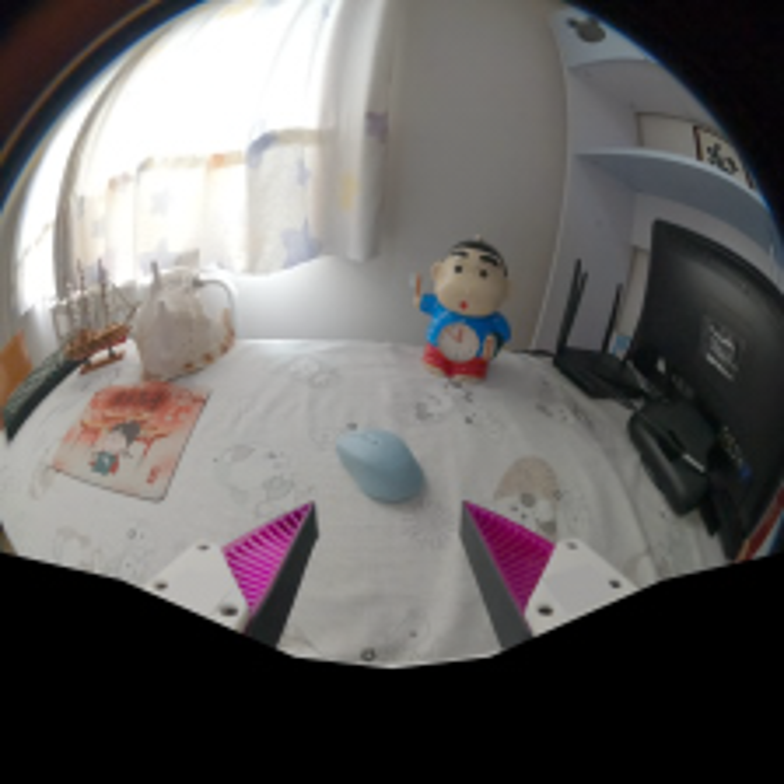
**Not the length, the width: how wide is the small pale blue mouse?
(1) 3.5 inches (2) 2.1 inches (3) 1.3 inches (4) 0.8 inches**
2

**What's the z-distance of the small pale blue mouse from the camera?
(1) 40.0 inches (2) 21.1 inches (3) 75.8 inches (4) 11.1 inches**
4

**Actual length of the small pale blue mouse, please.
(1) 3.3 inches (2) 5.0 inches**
1

